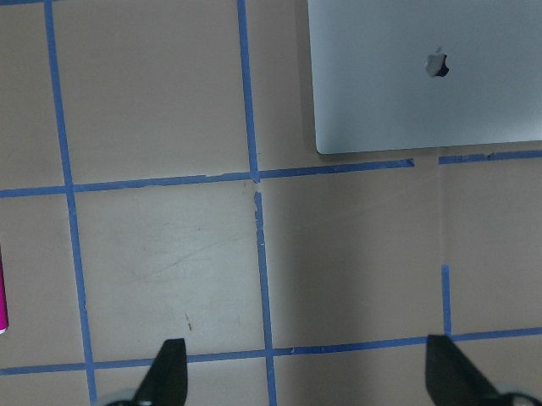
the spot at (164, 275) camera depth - 518mm
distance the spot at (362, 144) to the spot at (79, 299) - 421mm
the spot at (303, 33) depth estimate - 491mm
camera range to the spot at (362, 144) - 496mm
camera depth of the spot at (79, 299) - 519mm
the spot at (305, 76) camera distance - 496mm
